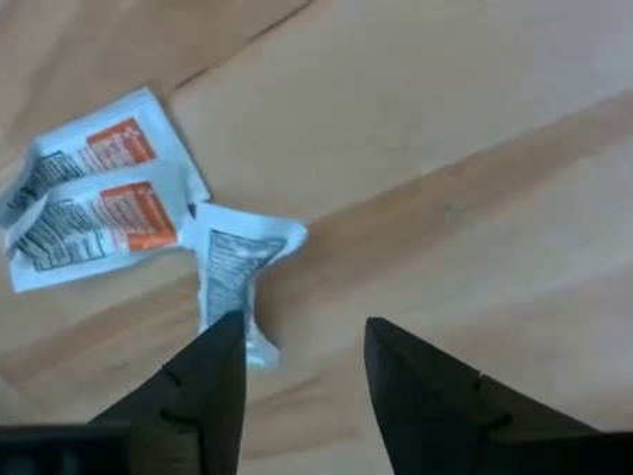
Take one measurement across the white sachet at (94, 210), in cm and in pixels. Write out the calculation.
True size ≈ 3.1 cm
Edges: (86, 177), (109, 270)
Size in the image = √((109 − 86)² + (270 − 177)²) = 96 px
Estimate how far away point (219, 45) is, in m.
0.109
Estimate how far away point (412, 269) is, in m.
0.137
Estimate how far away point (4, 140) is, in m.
0.136
